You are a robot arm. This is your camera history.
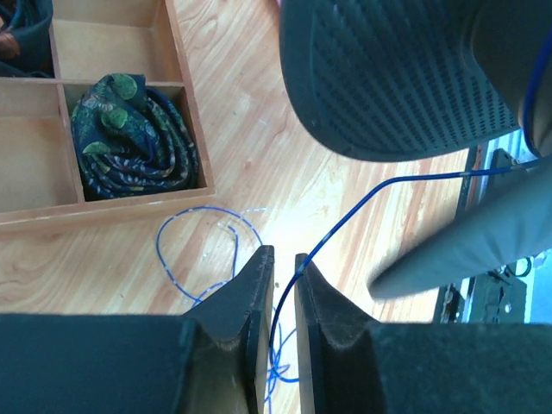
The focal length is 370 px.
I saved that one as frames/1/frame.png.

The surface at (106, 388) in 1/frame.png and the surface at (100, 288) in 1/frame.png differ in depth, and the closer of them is the surface at (106, 388) in 1/frame.png.
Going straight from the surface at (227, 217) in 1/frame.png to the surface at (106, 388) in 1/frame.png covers 29.5 cm.
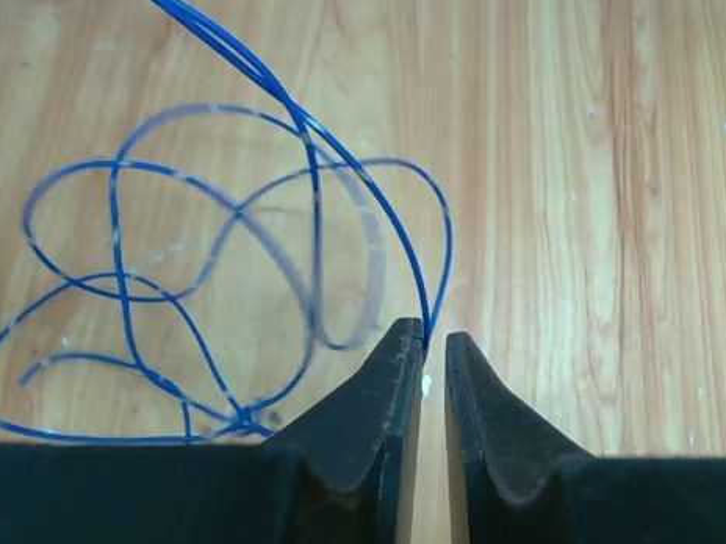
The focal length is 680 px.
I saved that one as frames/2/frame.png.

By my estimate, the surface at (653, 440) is 22.4 cm from the camera.
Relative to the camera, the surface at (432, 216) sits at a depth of 24.8 cm.
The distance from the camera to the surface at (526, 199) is 25.1 cm.
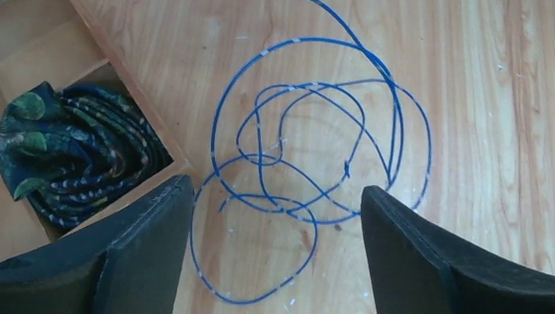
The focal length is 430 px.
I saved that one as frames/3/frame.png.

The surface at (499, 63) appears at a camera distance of 31.0 cm.
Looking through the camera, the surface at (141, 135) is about 25.8 cm away.
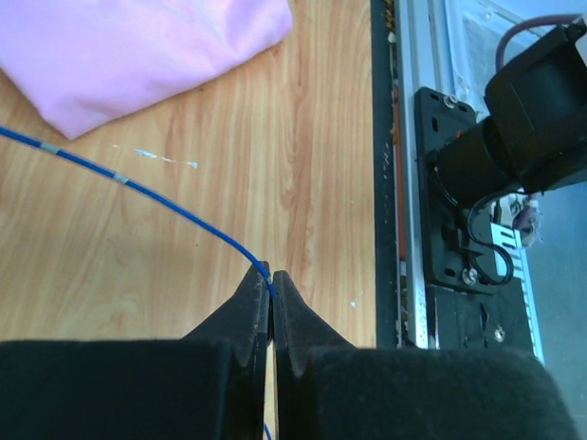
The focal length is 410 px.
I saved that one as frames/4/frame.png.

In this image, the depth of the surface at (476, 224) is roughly 36.0 cm.
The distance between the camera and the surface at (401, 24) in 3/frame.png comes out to 32.2 cm.
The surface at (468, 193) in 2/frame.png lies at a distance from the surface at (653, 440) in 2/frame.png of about 11.0 cm.
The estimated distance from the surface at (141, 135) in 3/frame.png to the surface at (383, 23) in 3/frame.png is 19.6 cm.
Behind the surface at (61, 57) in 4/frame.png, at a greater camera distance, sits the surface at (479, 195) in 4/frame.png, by 10.3 cm.
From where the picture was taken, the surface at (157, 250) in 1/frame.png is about 29.1 cm away.
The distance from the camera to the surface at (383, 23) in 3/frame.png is 32.2 cm.
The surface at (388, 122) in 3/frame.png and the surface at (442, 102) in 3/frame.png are 4.3 cm apart.
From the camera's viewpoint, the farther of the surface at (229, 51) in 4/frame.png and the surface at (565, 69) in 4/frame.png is the surface at (229, 51) in 4/frame.png.
